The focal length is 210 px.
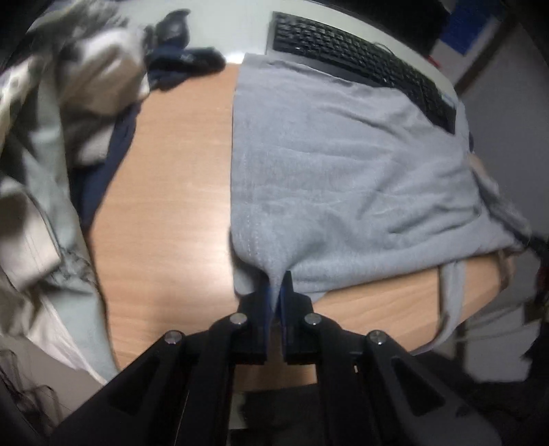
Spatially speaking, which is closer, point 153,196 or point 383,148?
point 153,196

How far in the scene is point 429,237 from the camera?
0.193m

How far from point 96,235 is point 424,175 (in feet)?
1.185

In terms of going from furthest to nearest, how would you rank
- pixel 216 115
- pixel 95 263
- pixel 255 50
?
pixel 255 50, pixel 216 115, pixel 95 263

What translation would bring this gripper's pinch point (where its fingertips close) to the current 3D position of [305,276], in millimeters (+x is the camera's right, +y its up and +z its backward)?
(23, 0, -14)

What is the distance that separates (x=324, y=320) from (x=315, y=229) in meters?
0.084

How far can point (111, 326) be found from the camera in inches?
4.33

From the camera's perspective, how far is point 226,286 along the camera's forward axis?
0.462ft

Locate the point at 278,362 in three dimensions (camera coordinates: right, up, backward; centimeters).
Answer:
(0.3, -10.4, -13.6)

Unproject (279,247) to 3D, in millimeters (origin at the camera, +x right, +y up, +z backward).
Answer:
(3, -14, -134)

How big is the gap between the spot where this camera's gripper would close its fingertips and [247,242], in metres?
0.030

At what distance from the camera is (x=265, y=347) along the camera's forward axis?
68 millimetres

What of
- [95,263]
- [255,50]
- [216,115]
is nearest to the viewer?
[95,263]

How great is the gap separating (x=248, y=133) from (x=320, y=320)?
16.6cm

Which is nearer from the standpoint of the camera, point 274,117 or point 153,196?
point 153,196

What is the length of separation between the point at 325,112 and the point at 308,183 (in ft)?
0.373

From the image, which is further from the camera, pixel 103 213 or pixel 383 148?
pixel 383 148

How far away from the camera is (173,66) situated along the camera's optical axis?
0.611 feet

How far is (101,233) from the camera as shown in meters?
0.128

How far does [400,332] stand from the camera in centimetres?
16.2

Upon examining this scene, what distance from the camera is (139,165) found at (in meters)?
0.148

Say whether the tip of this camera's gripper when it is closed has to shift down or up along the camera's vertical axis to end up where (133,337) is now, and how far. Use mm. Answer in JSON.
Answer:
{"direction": "down", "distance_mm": 47}

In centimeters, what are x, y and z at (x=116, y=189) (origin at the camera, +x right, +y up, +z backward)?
(-13.1, 3.1, -13.8)

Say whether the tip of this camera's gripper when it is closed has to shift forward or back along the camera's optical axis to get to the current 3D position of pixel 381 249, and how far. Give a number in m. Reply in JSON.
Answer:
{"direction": "forward", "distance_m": 0.041}

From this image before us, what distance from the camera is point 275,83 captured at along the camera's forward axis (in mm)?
221

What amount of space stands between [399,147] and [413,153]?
1.16 inches

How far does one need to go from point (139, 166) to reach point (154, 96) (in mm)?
99
